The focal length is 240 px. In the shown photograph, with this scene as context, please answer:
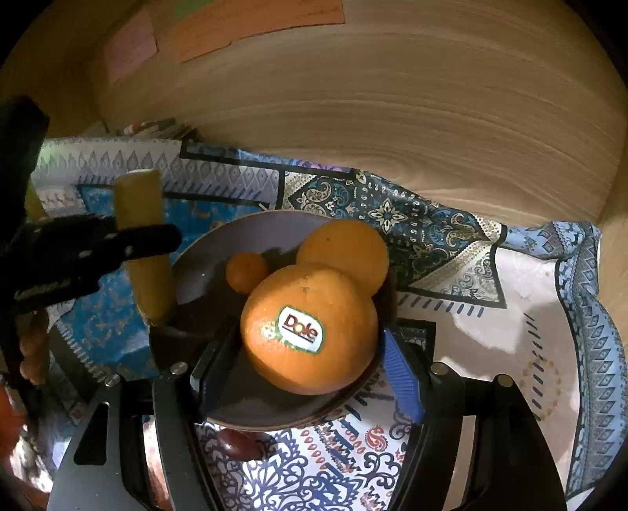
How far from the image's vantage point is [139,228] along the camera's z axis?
112 mm

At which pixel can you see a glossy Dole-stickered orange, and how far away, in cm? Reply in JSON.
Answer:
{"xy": [310, 334], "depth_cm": 8.5}

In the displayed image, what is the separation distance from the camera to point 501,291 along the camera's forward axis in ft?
0.56

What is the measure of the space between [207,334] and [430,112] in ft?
0.86

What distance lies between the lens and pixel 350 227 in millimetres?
157

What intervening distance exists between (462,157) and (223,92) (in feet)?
0.85

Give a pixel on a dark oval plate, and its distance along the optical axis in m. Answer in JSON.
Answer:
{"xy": [204, 252], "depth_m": 0.220}

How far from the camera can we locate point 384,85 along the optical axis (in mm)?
161

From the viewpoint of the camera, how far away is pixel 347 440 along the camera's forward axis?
114 millimetres

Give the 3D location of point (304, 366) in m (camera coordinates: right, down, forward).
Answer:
(-0.001, 0.039, 0.085)

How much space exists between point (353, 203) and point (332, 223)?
94 mm

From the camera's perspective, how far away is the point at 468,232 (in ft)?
0.64

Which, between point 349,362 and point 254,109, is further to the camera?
point 254,109

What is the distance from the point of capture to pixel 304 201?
0.26m

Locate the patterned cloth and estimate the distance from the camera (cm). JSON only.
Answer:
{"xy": [491, 275], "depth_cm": 18.6}

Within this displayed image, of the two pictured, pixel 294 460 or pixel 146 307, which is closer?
pixel 294 460

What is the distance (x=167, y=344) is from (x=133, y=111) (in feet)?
1.21

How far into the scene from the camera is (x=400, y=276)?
19.7 centimetres

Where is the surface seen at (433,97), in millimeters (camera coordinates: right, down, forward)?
(107, -139, 151)

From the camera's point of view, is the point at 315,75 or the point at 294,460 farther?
the point at 315,75
